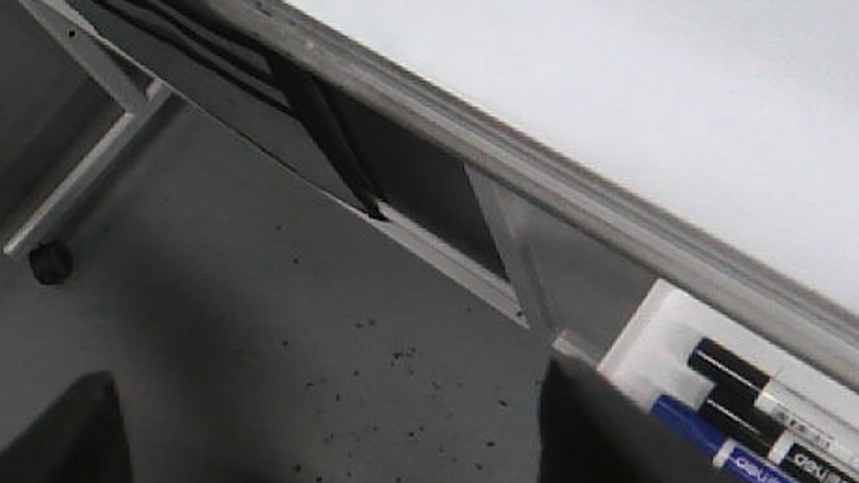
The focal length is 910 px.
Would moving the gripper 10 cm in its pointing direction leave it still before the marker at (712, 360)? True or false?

true

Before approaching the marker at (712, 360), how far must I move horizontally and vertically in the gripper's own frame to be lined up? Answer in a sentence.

To center the marker at (712, 360) on the tool axis, the gripper moves 6.7 in right and 5.5 in down.

